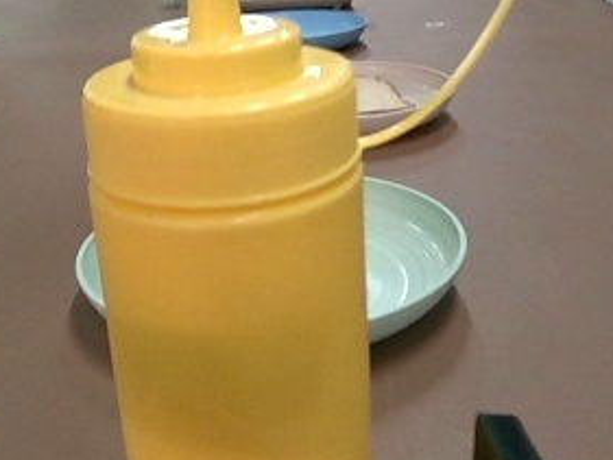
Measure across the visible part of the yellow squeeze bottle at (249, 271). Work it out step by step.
Physical span ≈ 5.8 cm
Endpoints: (102, 282), (364, 263)
Span in pixels = √((364 - 102)² + (282 - 263)²) = 263 px
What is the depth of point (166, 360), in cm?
17.9
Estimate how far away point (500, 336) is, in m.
0.38
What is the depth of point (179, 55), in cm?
17.0
